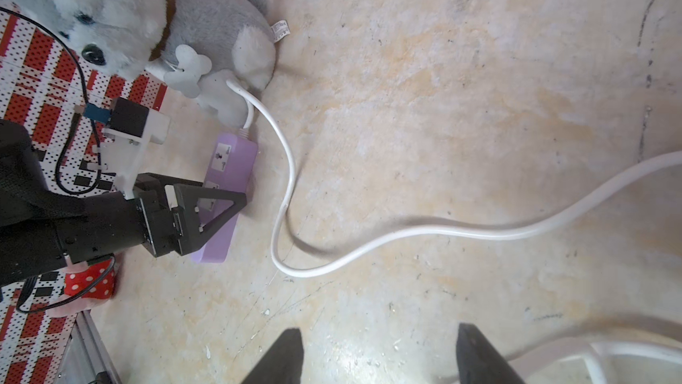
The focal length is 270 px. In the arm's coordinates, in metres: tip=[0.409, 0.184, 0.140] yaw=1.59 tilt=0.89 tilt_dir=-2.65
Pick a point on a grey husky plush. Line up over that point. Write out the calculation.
Grey husky plush: at (155, 14)
Where the gripper would land: (461, 318)
Gap right in the image ~ -0.247 m
Gap up in the image ~ 0.262 m
Image right, in the arm's axes = (cos(yaw), sin(yaw)) = (cos(1.59), sin(1.59)) = (-0.019, 1.000)
Image up, in the arm's axes = (-sin(yaw), cos(yaw)) = (-1.000, -0.019)
Move = gap right * image right + gap up * image up = -0.247 * (-0.019, 1.000) + 0.262 * (-1.000, -0.019) = (-0.257, -0.252) m
Goal = tip + move = (0.409, 0.184) + (-0.257, -0.252) = (0.152, -0.068) m
Distance to move = sqrt((-0.257)**2 + (-0.252)**2) = 0.360 m
Lined up before the move (within 0.02 m)? 0.360 >= 0.02, so no
